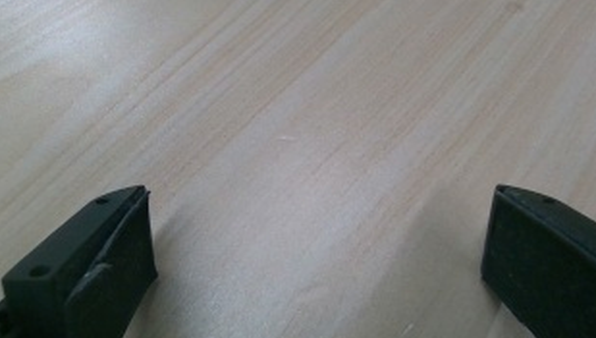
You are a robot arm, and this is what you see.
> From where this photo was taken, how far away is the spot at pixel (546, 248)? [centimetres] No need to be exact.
7
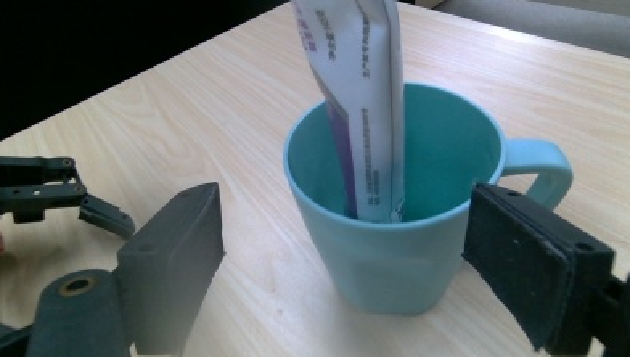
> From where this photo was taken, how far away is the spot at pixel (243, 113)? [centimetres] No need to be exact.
35
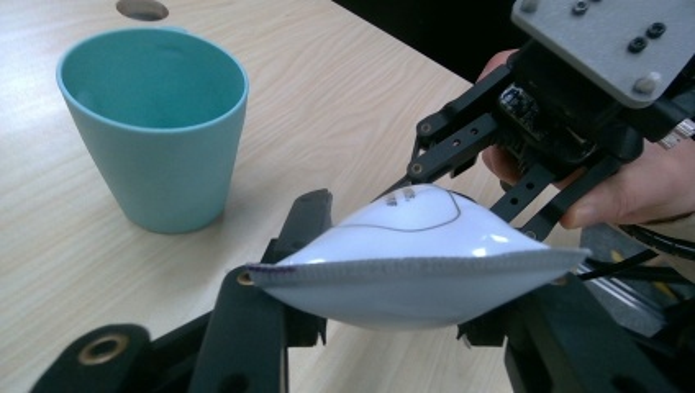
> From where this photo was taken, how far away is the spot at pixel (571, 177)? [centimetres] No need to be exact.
17
